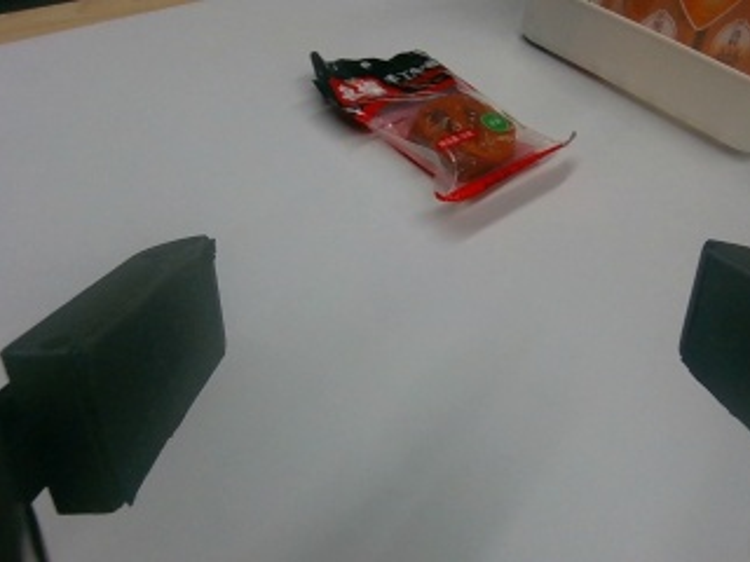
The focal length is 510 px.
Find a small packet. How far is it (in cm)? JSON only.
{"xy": [404, 97], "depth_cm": 31.7}
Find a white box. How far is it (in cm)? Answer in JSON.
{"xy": [741, 108], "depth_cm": 34.0}
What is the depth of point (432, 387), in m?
0.204
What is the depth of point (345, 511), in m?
0.168
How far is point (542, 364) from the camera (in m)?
0.221
